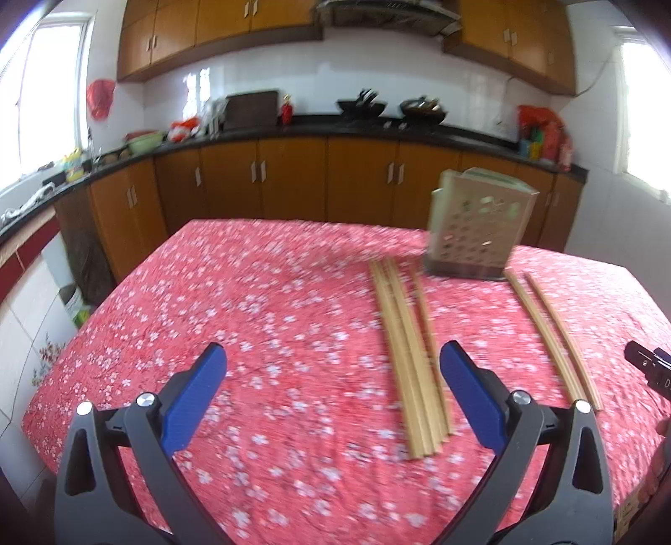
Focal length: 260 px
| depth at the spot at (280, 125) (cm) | 160.0 |
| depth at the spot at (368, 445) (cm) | 15.6 |
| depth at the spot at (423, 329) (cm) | 25.8 |
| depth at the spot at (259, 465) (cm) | 13.9 |
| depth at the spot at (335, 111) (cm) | 162.6 |
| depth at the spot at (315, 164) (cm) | 132.9 |
